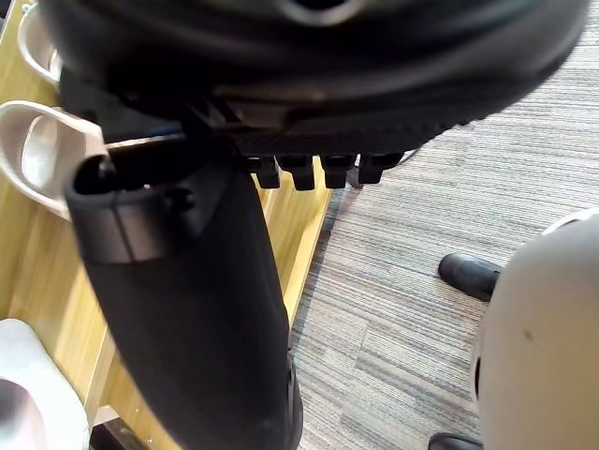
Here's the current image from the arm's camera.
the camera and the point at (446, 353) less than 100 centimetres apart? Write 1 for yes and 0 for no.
1
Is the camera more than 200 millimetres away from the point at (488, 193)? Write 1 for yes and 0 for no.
1
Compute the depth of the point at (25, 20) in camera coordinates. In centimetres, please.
Looks like 21.1 centimetres.
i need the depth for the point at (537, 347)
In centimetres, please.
I'd estimate 15.9 centimetres.
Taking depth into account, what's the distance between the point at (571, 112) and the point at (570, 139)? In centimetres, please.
My estimate is 5.1 centimetres.
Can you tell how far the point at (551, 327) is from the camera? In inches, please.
Approximately 6.1 inches.
